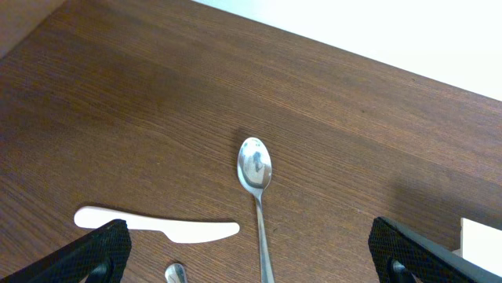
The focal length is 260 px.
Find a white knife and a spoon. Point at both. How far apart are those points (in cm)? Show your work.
White knife: pixel (185, 232), depth ≈ 27.6 cm
Spoon: pixel (253, 159), depth ≈ 29.6 cm
Difference in the image plane ≈ 10.7 cm
Depth difference = 29.6 − 27.6 = 2.0 cm
Distance = √(difference in the image plane² + depth difference²) = √(10.7² + 2.0²) = 10.9 cm
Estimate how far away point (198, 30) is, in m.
0.413
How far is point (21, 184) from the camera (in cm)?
29.0
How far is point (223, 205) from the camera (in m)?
0.292
